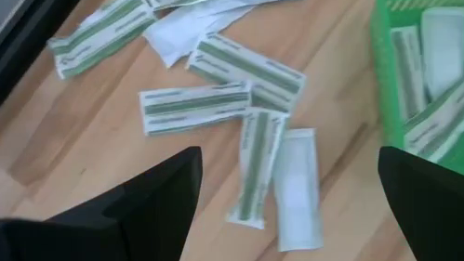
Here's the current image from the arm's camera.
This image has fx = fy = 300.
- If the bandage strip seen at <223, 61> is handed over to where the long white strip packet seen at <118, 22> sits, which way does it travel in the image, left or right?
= left
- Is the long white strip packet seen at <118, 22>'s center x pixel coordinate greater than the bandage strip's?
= no
